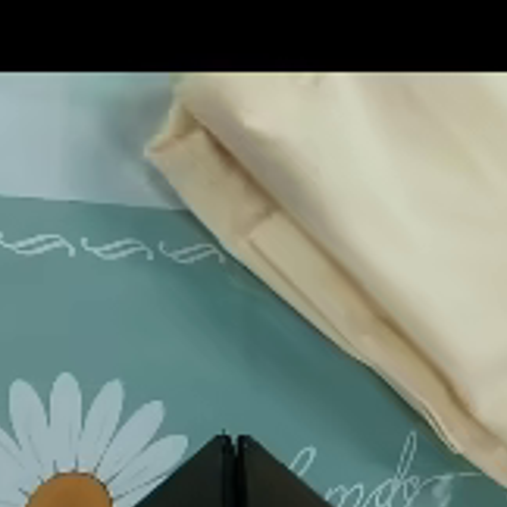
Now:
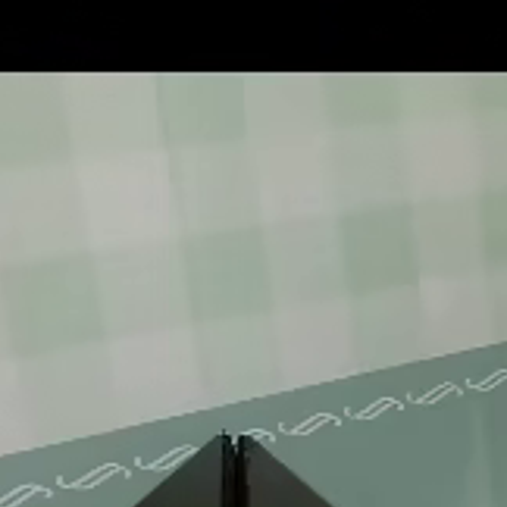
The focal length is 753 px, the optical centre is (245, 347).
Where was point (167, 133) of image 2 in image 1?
out of view
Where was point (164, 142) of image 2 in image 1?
out of view
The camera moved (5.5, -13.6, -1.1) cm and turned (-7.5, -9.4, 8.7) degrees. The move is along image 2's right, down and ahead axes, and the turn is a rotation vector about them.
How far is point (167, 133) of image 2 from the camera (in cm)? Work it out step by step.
Match in image 1: out of view, so can't triangulate
Depth ≈ 32.2 cm
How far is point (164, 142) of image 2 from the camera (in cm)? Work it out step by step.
Match in image 1: out of view, so can't triangulate
Depth ≈ 32.2 cm
